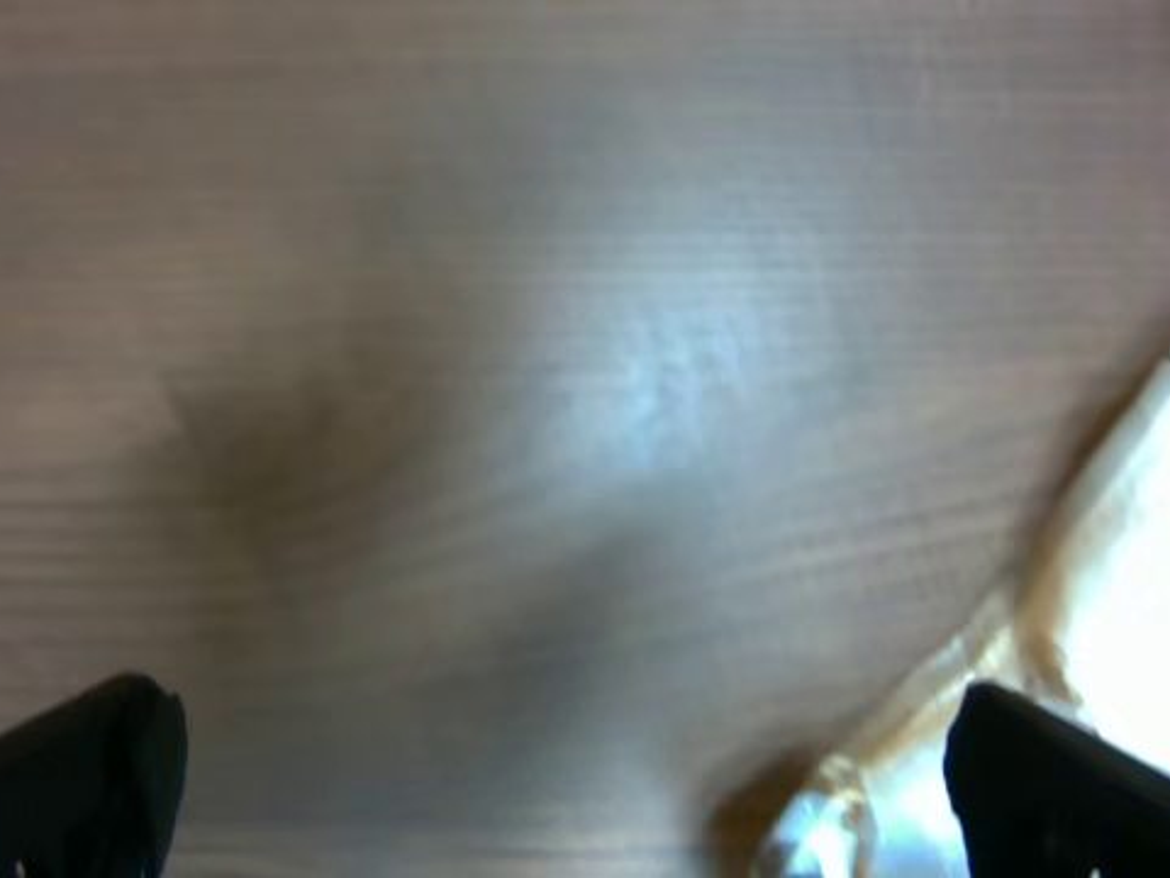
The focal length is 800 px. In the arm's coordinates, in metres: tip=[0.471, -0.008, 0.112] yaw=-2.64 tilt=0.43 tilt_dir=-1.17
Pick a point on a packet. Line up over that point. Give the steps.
Packet: pixel (1156, 635)
Going straight down, the gripper lands at: (522, 554)
Error right in the picture: about 0.178 m
Error up in the picture: about -0.022 m
Picture right, in the arm's axes = (cos(yaw), sin(yaw)) = (cos(-2.64), sin(-2.64)) = (-0.877, -0.481)
Picture up, in the arm's axes = (-sin(yaw), cos(yaw)) = (0.481, -0.877)
Move = error right * picture right + error up * picture up = 0.178 * (-0.877, -0.481) + (-0.022) * (0.481, -0.877) = (-0.167, -0.066) m
New position = tip + move = (0.471, -0.008) + (-0.167, -0.066) = (0.304, -0.074) m
Distance to move = sqrt((-0.167)^2 + (-0.066)^2) = 0.180 m
Lined up before the move (within 0.02 m)? 0.180 >= 0.02, so no
